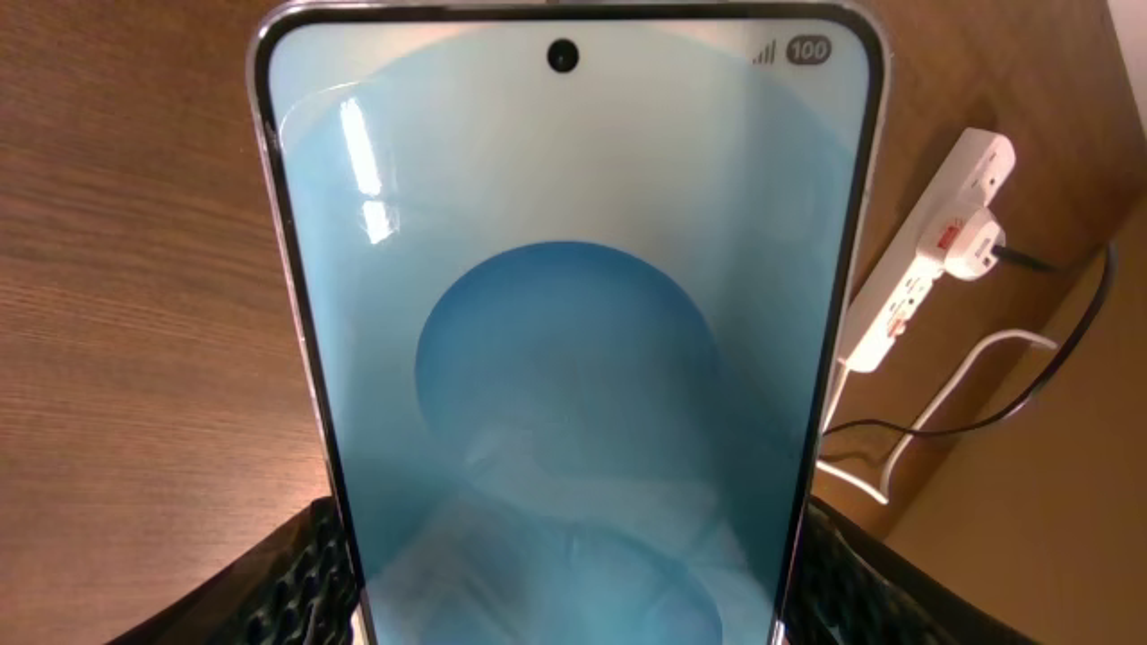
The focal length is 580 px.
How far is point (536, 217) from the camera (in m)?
0.071
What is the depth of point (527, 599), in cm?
9.4
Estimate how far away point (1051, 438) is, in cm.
70.3
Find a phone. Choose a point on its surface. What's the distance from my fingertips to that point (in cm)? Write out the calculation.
Where the fingertips would meet: at (569, 528), depth ≈ 9.5 cm
Phone: at (567, 176), depth ≈ 7.0 cm
Ahead = object depth - fingertip depth = 7.0 - 9.5 = -2.5 cm
Right of the fingertips ≈ 0.0 cm
Down from the fingertips ≈ -5.1 cm
Straight-line distance = sqrt(ahead^2 + right^2 + down^2) = sqrt((-2.5)^2 + 0.0^2 + (-5.1)^2) = 5.7 cm
